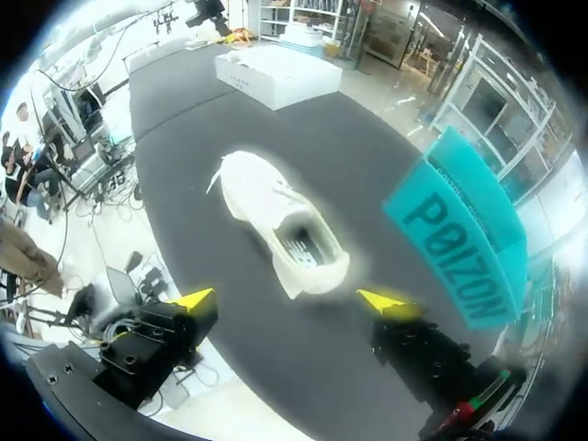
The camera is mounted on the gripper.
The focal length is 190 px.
Question: camera to the sneaker @ x=280, y=225 distance pls
Answer in meters.
Answer: Depth: 0.230 m.

Question: camera to the spot at pixel x=380, y=269 distance pls
Answer in meters.
Answer: Depth: 0.314 m.

Question: camera to the spot at pixel x=284, y=140 distance pls
Answer in meters.
Answer: Depth: 0.427 m.

Question: camera to the spot at pixel x=437, y=161 distance pls
Answer in meters.
Answer: Depth: 0.418 m.

